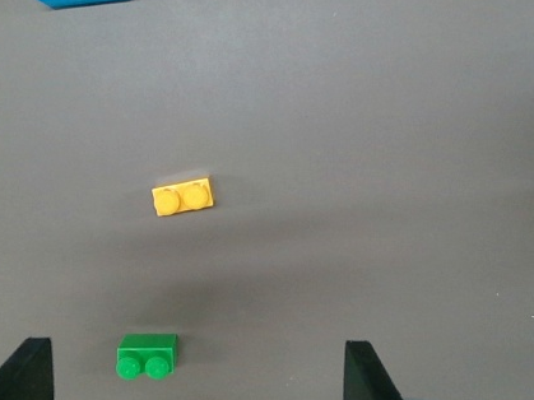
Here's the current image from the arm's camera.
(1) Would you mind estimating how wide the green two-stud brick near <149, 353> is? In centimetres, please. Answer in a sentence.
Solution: A grasp on the green two-stud brick near <149, 353> requires a jaw opening of about 6.7 cm.
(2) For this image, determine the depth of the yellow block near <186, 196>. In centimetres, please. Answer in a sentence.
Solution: The camera is separated from the yellow block near <186, 196> by 53.6 cm.
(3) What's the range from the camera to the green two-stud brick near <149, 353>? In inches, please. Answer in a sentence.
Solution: In camera coordinates, the green two-stud brick near <149, 353> has a depth of 22.1 in.
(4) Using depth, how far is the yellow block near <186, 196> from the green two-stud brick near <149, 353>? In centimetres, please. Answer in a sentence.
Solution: The straight-line distance between the yellow block near <186, 196> and the green two-stud brick near <149, 353> is 18.8 cm.
